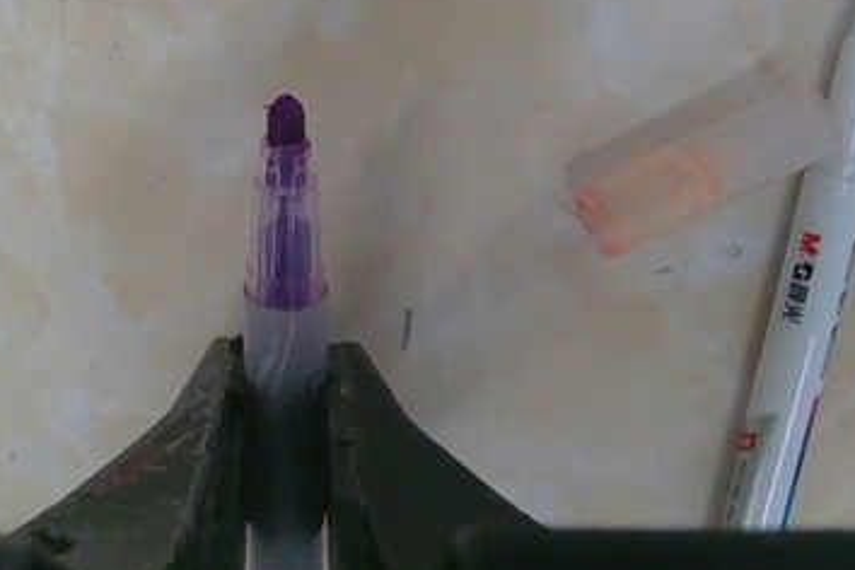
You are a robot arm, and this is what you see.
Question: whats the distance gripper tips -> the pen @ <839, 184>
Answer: 3.5 inches

